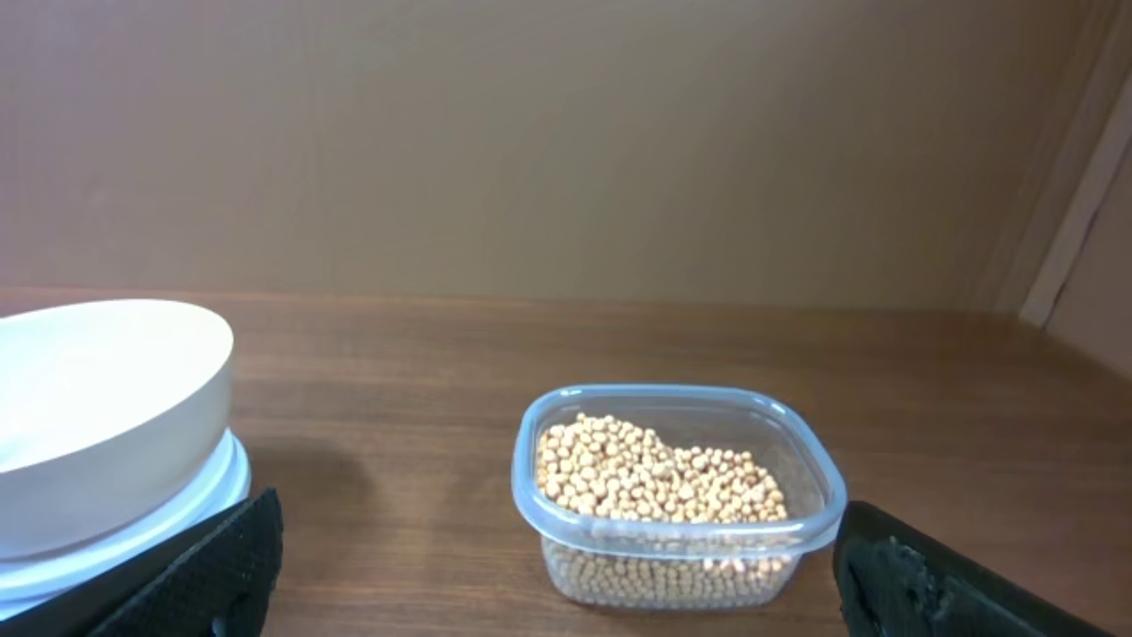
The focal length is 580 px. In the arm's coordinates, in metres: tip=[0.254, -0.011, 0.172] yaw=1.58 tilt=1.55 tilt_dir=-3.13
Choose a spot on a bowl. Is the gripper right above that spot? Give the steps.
Bowl: pixel (115, 365)
Spot straight below the gripper: below the picture
Offset right in the picture: about -0.276 m
Offset up in the picture: about 0.235 m
Picture right, in the arm's axes = (cos(yaw), sin(yaw)) = (cos(1.58), sin(1.58)) = (-0.009, 1.000)
Picture up, in the arm's axes = (-sin(yaw), cos(yaw)) = (-1.000, -0.009)
Move = offset right * picture right + offset up * picture up = -0.276 * (-0.009, 1.000) + 0.235 * (-1.000, -0.009) = (-0.233, -0.278) m
Goal = tip + move = (0.254, -0.011) + (-0.233, -0.278) = (0.021, -0.289) m
Length of the move = sqrt((-0.233)^2 + (-0.278)^2) = 0.363 m
Lined up (within 0.02 m)? 0.363 >= 0.02, so no
